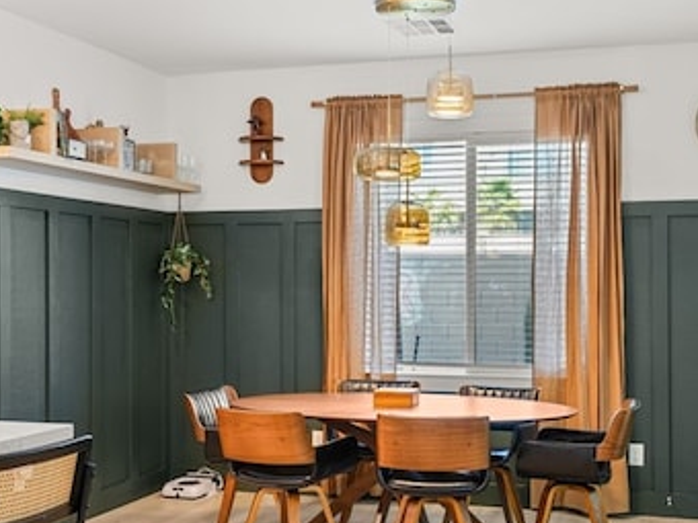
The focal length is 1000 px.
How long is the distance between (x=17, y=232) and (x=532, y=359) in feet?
9.87

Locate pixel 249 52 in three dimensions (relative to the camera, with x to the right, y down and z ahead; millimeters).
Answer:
(-601, -1272, 6178)

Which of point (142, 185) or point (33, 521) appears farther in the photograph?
point (142, 185)

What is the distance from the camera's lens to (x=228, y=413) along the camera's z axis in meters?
4.51

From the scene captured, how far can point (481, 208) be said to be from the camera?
6201 mm

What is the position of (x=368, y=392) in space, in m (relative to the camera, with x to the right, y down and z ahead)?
(0.11, 0.76, 5.72)

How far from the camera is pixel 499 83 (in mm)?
6136

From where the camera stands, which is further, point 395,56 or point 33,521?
point 395,56

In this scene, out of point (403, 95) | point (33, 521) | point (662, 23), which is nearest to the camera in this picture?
point (33, 521)

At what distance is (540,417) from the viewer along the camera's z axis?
15.1 ft

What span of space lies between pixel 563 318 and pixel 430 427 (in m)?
1.94

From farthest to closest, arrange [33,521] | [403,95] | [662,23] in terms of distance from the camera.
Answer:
[403,95], [662,23], [33,521]

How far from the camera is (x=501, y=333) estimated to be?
6.12 metres

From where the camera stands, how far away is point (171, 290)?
6.75 m

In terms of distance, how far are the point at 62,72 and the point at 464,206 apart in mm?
2490

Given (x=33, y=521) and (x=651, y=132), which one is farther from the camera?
(x=651, y=132)

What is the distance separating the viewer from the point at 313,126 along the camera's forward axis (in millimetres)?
6556

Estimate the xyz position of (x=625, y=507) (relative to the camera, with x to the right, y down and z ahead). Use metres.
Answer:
(1.60, 1.43, 5.67)

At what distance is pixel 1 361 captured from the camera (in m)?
5.25

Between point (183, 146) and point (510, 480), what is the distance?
10.9ft

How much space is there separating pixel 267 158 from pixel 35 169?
1.63m

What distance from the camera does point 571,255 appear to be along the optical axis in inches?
229

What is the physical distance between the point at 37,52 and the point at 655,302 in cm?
376
